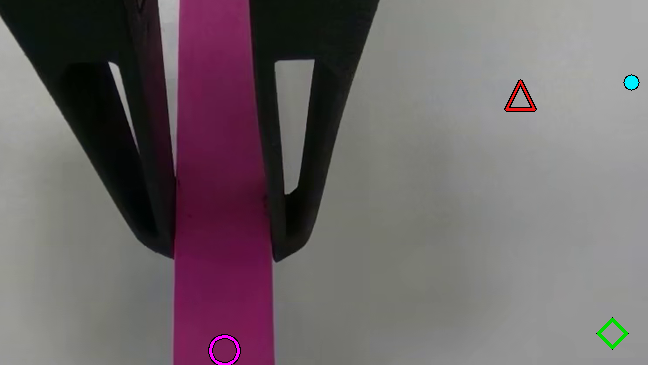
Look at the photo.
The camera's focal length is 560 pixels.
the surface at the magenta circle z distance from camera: 103 mm
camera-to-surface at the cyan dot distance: 168 mm
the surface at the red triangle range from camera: 164 mm
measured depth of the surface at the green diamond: 150 mm
